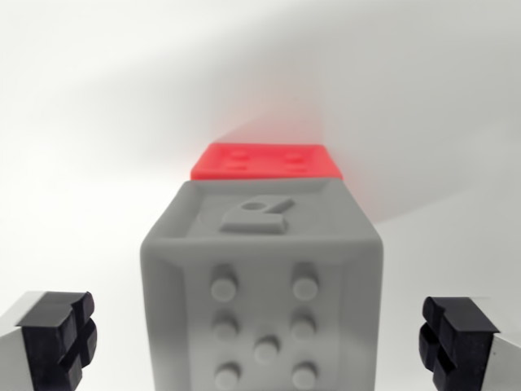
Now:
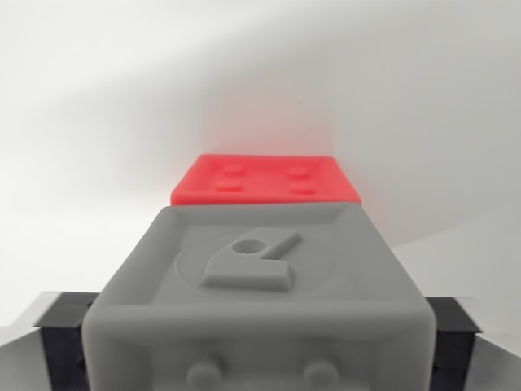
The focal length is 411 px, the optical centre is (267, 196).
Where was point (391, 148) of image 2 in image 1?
[373, 137]
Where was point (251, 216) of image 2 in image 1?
[255, 186]
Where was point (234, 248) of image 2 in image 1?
[242, 207]
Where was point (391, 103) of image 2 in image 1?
[373, 99]
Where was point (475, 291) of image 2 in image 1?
[446, 261]
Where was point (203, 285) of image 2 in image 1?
[220, 230]
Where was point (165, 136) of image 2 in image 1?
[181, 127]
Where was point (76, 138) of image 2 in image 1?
[105, 128]
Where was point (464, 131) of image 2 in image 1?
[434, 123]
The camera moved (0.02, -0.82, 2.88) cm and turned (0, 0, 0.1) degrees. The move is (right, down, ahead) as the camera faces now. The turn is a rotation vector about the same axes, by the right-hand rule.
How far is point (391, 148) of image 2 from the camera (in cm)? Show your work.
In image 1: (373, 137)
Lens distortion: small
Corrected for the turn = (373, 137) rotated by (0, 0, -0.1) degrees = (373, 137)
Disparity in x = 373 - 391 = -18 px
Pixels from centre = 373 - 267 = 106 px
Depth = (focal length × move right - pixels from centre × move ahead) / disparity = (411 × 0.02 - 106 × 2.88) / (-18) = (8.22 - 305.28) / (-18) = -297.06 / (-18) = 16.5 cm
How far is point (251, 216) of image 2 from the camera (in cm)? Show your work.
In image 1: (255, 186)
Lens distortion: small
Corrected for the turn = (255, 186) rotated by (0, 0, -0.1) degrees = (255, 186)
Disparity in y = 186 - 216 = -30 px
Pixels from centre = 186 - 196 = -10 px
Depth = (focal length × move down - pixels from centre × move ahead) / disparity = (411 × (-0.82) - (-10) × 2.88) / (-30) = (-337.02 - (-28.8)) / (-30) = -308.22 / (-30) = 10.3 cm
